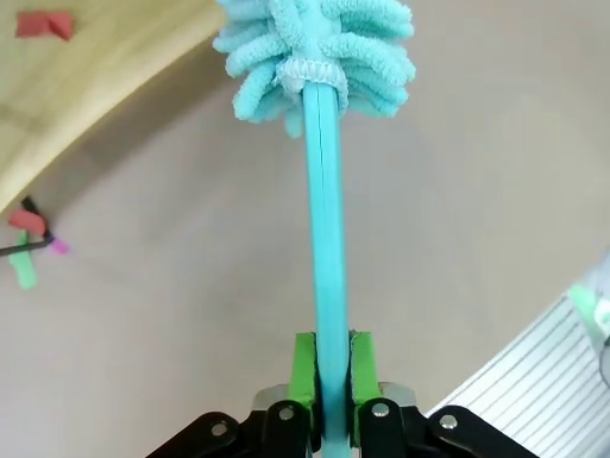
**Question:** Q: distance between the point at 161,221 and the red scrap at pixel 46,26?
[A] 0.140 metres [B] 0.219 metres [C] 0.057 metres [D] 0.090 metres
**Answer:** [B]

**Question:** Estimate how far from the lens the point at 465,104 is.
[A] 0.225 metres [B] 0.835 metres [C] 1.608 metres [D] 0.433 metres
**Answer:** [D]

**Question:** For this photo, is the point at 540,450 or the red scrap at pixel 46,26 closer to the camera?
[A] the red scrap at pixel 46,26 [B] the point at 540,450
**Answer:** [A]

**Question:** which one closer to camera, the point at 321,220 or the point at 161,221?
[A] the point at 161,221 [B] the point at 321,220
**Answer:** [B]

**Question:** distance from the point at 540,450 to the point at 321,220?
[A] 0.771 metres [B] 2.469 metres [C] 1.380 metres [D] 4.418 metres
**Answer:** [A]

